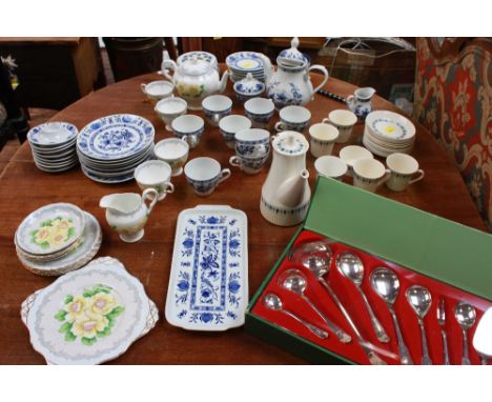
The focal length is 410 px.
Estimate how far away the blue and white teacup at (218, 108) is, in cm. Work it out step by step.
Edges: (216, 94), (216, 126)
True size ~ 9.5 cm
Size in pixels = 126 - 94 = 32 px
Distance = focal length * true size / size in pixels = 410 * 9.5 / 32 = 121.7 cm
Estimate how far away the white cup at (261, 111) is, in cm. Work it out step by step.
Edges: (259, 97), (259, 128)
True size ~ 9.3 cm
Size in pixels = 128 - 97 = 31 px
Distance = focal length * true size / size in pixels = 410 * 9.3 / 31 = 123.0 cm
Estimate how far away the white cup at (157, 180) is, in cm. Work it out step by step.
Edges: (158, 159), (158, 200)
True size ~ 10.2 cm
Size in pixels = 200 - 159 = 41 px
Distance = focal length * true size / size in pixels = 410 * 10.2 / 41 = 102.0 cm
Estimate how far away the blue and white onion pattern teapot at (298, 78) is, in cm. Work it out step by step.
Edges: (264, 56), (305, 104)
True size ~ 19.0 cm
Size in pixels = sqrt((305 - 264)**2 + (104 - 56)**2) = 63 px
Distance = focal length * true size / size in pixels = 410 * 19.0 / 63 = 123.7 cm
